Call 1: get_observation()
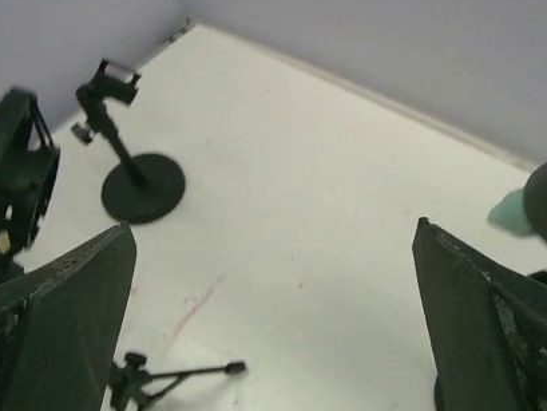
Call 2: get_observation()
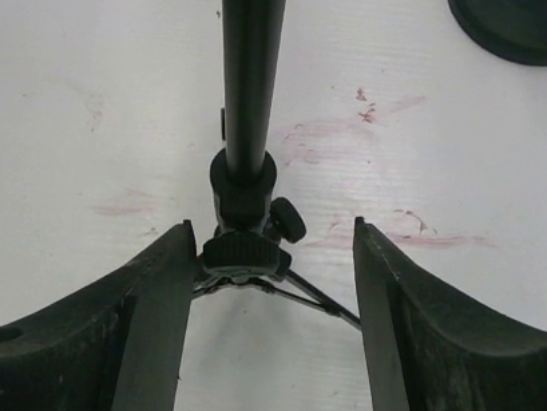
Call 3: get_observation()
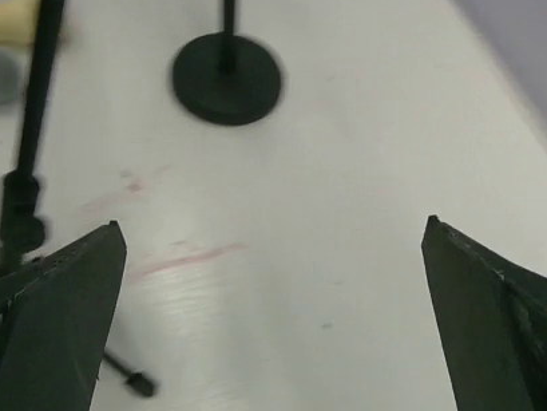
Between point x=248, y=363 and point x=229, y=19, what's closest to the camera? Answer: Point x=248, y=363 is in front.
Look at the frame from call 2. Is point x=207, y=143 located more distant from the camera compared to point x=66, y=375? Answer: yes
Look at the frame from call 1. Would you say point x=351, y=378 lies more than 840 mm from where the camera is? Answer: no
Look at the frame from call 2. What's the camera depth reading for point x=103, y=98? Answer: I'd say 349 mm.
